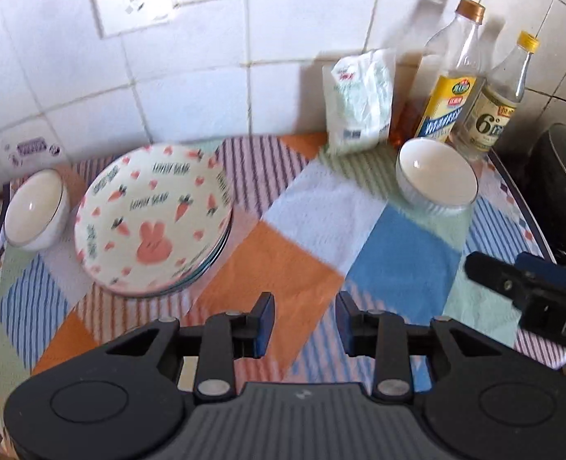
Prompt: Work out how far point <529, 108> is from the camera's viewpoint. Measure in centimetres.
Response: 43.2 cm

Prompt: Depth check: which is nearer the camera, point <61, 267> or point <151, 332>?
Response: point <151, 332>

Prompt: Depth difference? point <404, 56> vs. point <149, 331>. Measure in centimetres.
Response: 26.1 cm

Prompt: Can you see whether point <408, 80> or point <169, 64> is farther from the camera?
Response: point <408, 80>

Prompt: How far off is point <408, 80> from point <149, 331> in centimetres?
Response: 43.8 cm

Prompt: Can you measure point <169, 64> to point <529, 108> in centimetres?
Response: 64.8 cm

